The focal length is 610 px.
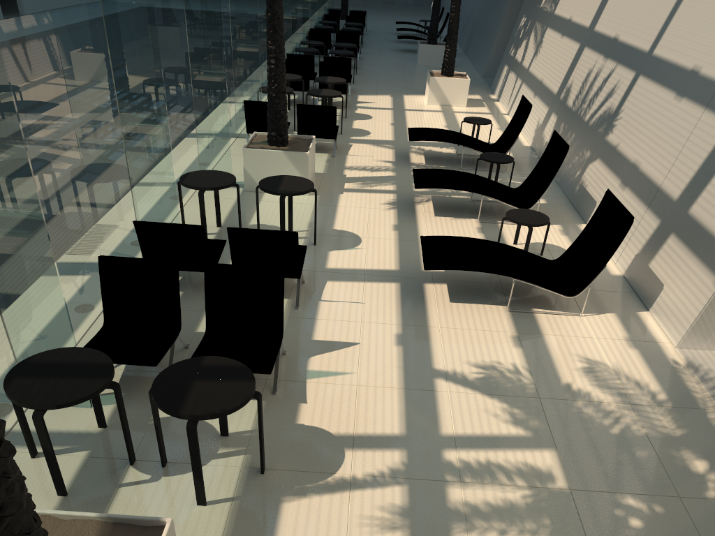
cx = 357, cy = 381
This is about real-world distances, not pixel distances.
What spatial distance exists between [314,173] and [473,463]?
7.01 meters

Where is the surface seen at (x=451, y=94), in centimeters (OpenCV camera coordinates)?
(235, -718, 1525)

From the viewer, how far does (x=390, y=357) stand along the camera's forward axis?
19.3 ft

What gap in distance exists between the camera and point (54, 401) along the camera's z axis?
3.85 meters

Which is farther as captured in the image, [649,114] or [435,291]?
[649,114]

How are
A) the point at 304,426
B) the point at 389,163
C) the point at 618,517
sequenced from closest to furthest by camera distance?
the point at 618,517 → the point at 304,426 → the point at 389,163

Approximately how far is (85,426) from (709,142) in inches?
272

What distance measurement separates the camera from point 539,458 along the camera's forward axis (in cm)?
481

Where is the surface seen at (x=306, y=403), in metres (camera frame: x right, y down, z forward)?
(-0.44, 0.19, 5.23)

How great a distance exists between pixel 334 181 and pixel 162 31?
3463mm

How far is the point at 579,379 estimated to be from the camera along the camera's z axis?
575 cm

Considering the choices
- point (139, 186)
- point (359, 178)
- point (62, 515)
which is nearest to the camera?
point (62, 515)

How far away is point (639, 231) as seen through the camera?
24.8 ft

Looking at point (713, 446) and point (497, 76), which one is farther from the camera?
point (497, 76)

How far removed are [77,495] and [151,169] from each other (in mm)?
3979

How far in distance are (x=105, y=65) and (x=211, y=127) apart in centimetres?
326

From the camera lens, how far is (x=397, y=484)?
177 inches

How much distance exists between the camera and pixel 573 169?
1011 cm

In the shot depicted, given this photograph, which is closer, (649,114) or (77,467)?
(77,467)

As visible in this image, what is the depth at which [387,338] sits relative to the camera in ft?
20.2

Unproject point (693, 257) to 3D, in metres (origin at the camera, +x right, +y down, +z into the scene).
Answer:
(3.53, -1.29, 6.38)

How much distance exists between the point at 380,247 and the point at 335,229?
2.59 feet

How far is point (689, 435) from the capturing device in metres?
5.16
